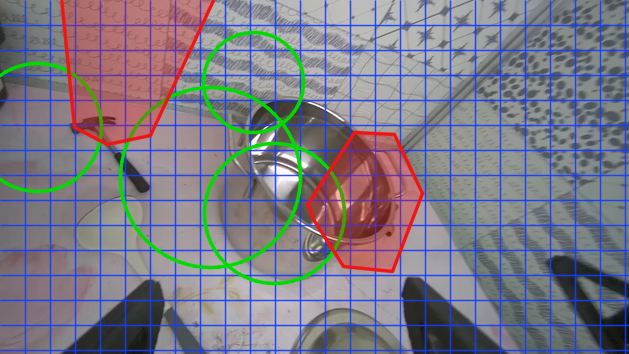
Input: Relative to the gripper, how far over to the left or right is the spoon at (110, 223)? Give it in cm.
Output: left by 25.0
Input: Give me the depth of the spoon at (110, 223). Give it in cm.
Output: 36.6
